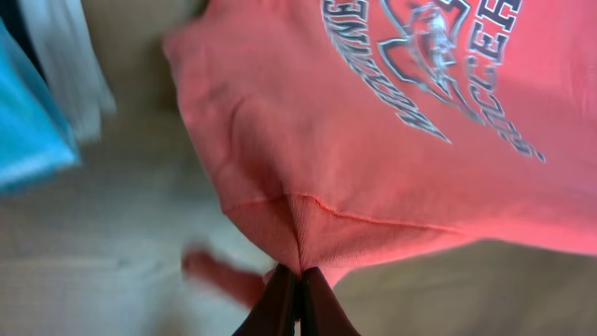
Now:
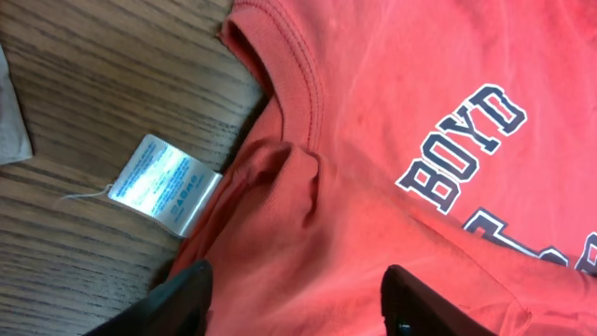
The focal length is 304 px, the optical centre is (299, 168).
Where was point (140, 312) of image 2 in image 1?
on the gripper
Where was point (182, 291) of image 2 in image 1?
on the gripper
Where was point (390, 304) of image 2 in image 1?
on the gripper
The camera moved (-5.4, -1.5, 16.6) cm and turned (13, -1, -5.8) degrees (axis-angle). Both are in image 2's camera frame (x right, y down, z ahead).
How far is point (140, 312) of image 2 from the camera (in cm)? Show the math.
Match in image 1: it moves with the camera, so can't triangulate
Depth by eye ≈ 6.1 cm
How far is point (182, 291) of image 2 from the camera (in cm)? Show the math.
Match in image 1: it moves with the camera, so can't triangulate
Depth by eye ≈ 7.2 cm
